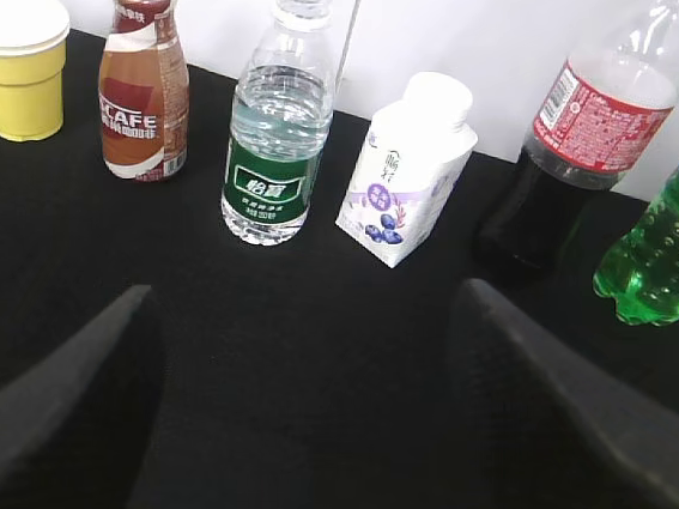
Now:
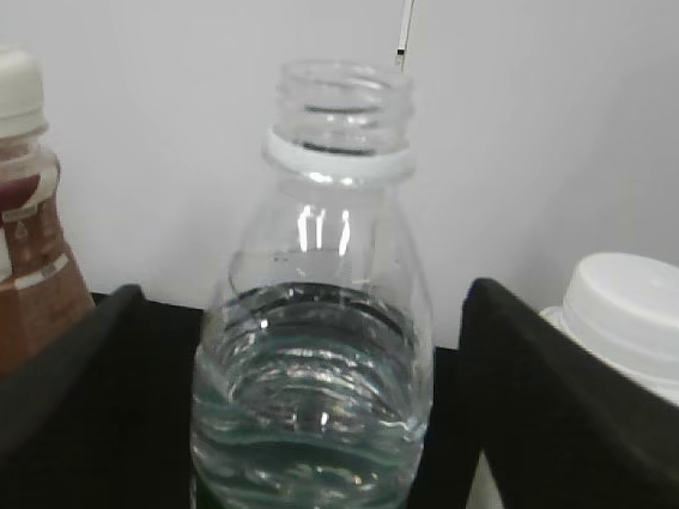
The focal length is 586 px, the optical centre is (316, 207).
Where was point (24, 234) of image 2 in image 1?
[162, 25]
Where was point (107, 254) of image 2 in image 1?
hidden
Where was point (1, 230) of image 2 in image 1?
[153, 22]
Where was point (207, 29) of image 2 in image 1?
out of view
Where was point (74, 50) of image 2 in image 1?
out of view
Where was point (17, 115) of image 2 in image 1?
out of view
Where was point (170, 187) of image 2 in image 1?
out of view
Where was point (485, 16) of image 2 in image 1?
out of view
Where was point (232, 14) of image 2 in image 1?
out of view
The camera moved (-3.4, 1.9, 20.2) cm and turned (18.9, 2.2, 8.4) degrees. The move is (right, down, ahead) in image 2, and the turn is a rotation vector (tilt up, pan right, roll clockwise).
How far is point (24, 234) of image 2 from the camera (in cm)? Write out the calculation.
Match in image 1: (162, 25)
Lens distortion: small
With the camera's turn undone = (162, 25) rotated by (-18.9, -2.2, -8.4) degrees = (134, 247)
Disparity in x = 134 - 24 = 110 px
Pixels from centre = 134 - 316 = -182 px
Depth = (focal length * move right - pixels from centre * move ahead) / disparity = (586 * (-3.4) - (-182) * 20.2) / 110 = (-1992.4 - (-3676.4)) / 110 = 1684 / 110 = 15.3 cm
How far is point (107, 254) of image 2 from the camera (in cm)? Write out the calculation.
Match in image 1: hidden, so can't triangulate
Estimated depth ~ 33.7 cm
